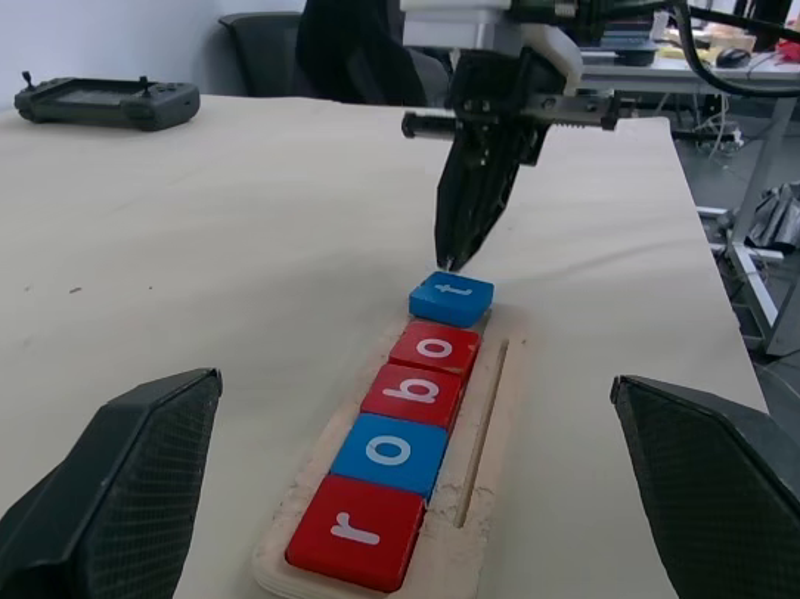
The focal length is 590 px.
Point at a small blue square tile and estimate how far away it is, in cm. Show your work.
Pixel: (385, 450)
Edges: (346, 440), (439, 464)
Size in pixels = √((439 − 346)² + (464 − 440)²) = 96 px
Real size ≈ 2.9 cm
Depth = focal length × real size ÷ size in pixels = 590 × 2.9 ÷ 96 = 17.8 cm
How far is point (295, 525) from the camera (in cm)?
15.5
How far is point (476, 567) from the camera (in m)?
0.144
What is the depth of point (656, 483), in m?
0.089
